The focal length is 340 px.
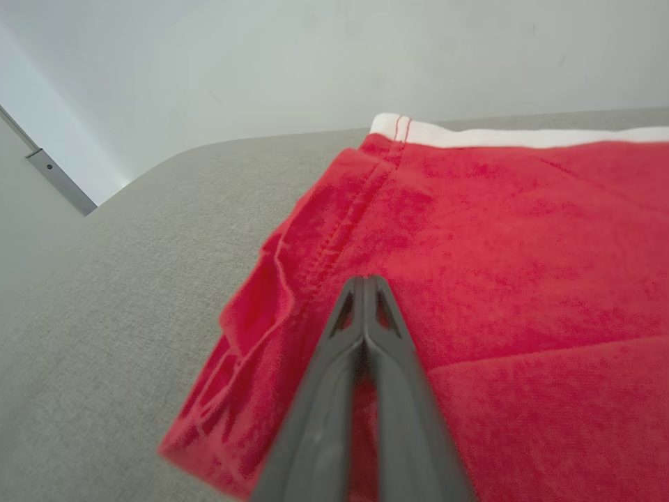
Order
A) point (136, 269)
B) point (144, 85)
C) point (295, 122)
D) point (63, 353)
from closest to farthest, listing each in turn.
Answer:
1. point (63, 353)
2. point (136, 269)
3. point (295, 122)
4. point (144, 85)

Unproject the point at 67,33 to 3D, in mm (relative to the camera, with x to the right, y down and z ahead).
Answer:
(-525, -429, 739)

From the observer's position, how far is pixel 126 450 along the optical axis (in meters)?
0.172

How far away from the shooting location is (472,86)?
1.432 ft

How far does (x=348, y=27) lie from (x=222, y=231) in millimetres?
349

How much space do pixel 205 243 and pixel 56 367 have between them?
0.135 metres

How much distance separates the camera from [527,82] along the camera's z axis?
401 mm

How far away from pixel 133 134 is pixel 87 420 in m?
0.821

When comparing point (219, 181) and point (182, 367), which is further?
point (219, 181)

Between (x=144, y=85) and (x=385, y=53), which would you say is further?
(x=144, y=85)

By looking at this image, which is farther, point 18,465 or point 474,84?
point 474,84

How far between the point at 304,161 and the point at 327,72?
25.9 cm

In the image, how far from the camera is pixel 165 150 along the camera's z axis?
2.774ft

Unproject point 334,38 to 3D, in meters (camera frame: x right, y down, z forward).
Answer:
(0.001, -0.290, 0.489)

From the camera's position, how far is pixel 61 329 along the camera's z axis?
0.292m

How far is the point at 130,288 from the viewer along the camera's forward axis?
286 millimetres

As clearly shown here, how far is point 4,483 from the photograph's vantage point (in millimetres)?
200

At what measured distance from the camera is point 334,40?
48.9 cm

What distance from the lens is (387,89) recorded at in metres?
0.498

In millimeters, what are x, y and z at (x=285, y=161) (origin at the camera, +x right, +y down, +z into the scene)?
(-48, -89, 358)

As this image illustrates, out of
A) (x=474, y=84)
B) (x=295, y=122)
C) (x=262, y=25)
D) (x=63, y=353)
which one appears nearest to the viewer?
(x=63, y=353)

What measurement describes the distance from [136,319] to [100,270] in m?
0.124

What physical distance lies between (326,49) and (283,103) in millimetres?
130
